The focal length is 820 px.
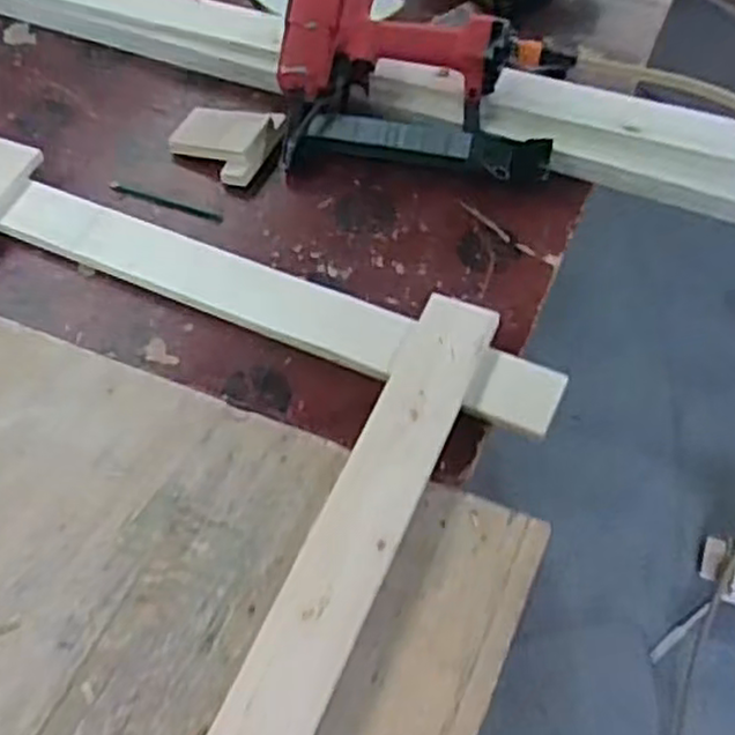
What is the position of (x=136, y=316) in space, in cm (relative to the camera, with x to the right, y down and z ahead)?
(-24.1, -5.3, 85.6)

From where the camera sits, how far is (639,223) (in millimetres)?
1587

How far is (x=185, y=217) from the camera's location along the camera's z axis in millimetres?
927

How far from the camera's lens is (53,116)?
40.71 inches

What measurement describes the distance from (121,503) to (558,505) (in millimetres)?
890

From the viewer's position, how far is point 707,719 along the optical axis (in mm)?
1192

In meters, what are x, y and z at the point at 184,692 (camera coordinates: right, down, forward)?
(-0.145, 0.257, 0.626)

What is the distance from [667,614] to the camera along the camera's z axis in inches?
51.26

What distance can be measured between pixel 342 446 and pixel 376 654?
0.191m

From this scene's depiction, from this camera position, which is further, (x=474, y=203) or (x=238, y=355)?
(x=474, y=203)

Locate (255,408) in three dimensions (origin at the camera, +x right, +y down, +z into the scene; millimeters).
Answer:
(-107, 40, 782)

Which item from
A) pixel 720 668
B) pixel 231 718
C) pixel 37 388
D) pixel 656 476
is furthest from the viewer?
pixel 656 476

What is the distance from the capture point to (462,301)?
830 mm

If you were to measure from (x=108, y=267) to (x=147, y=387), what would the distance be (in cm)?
17.7

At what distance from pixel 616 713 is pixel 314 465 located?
2.451 feet

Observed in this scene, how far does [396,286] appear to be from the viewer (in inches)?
34.03

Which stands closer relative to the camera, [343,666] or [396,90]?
[343,666]

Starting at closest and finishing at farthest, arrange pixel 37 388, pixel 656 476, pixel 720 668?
pixel 37 388 < pixel 720 668 < pixel 656 476

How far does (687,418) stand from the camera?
1.557 meters

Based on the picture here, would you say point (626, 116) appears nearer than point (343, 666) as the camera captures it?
No

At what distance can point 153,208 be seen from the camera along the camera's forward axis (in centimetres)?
93.6

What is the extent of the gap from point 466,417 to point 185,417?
265 millimetres

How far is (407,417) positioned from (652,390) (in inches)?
39.32
